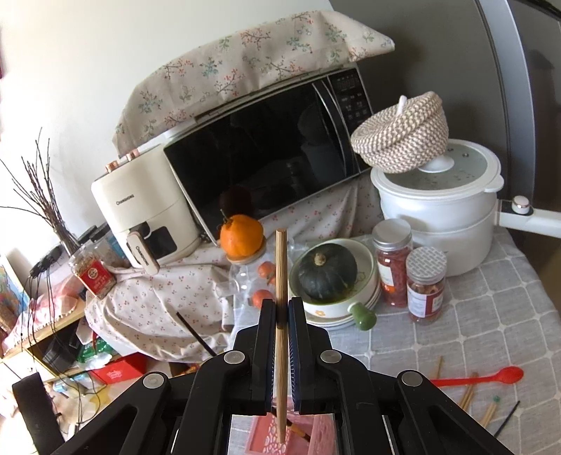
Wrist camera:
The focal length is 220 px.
deeper object, pixel [198, 350] vs pixel [367, 137]	pixel [198, 350]
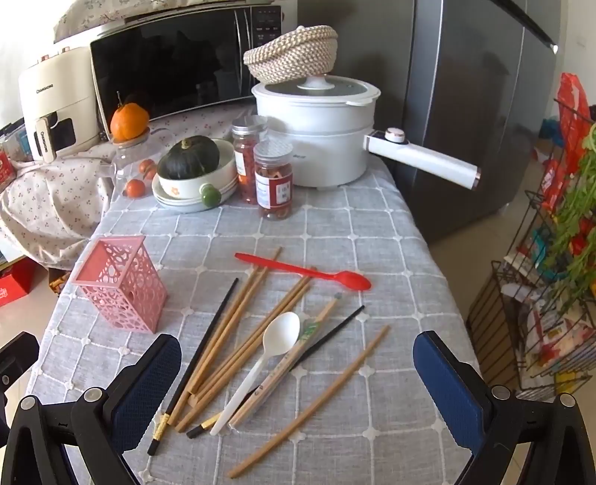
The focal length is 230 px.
deeper object, pixel [452, 90] vs pixel [521, 335]	pixel [452, 90]
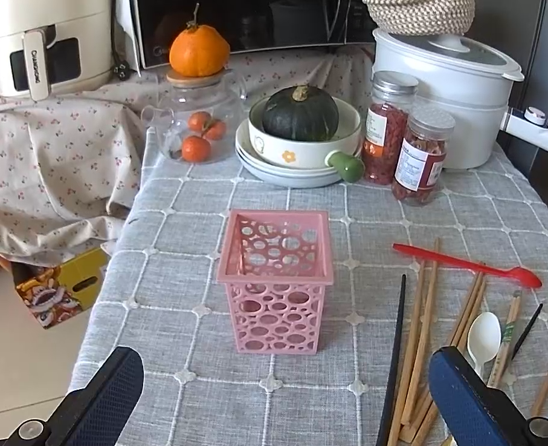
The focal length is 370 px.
deeper object, pixel [414, 417] vs pixel [395, 25]	pixel [395, 25]
